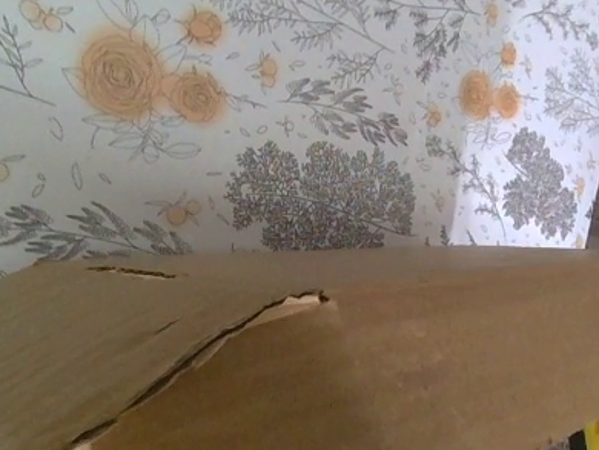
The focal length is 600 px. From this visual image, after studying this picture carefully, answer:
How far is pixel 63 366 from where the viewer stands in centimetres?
11.8

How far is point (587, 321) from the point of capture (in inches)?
7.00

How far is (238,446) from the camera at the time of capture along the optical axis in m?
0.11

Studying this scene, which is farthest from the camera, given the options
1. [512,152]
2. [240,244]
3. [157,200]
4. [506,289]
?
[512,152]

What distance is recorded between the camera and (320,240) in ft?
1.34

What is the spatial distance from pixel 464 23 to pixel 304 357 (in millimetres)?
422

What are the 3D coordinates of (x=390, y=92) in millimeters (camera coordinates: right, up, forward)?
(66, 94, 432)

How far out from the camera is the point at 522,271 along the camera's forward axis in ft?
0.55

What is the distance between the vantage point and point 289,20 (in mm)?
384

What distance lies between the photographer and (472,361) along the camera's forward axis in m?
0.14

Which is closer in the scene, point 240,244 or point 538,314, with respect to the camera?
point 538,314

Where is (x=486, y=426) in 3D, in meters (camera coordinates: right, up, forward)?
(0.042, -0.046, 0.129)

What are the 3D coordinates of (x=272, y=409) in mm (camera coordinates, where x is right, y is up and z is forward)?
(-5, -34, 110)

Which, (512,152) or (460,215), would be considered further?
(512,152)

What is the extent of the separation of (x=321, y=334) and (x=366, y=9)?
34.6 cm

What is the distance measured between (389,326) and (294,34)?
0.29m

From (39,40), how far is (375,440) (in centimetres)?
27.2

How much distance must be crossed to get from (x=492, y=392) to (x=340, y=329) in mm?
46

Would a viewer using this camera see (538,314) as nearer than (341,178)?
Yes

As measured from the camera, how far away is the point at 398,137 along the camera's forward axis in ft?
1.44

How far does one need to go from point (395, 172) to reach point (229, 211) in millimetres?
137

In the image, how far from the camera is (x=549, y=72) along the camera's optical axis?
0.54 metres

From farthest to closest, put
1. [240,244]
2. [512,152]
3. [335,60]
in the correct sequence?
[512,152] > [335,60] > [240,244]
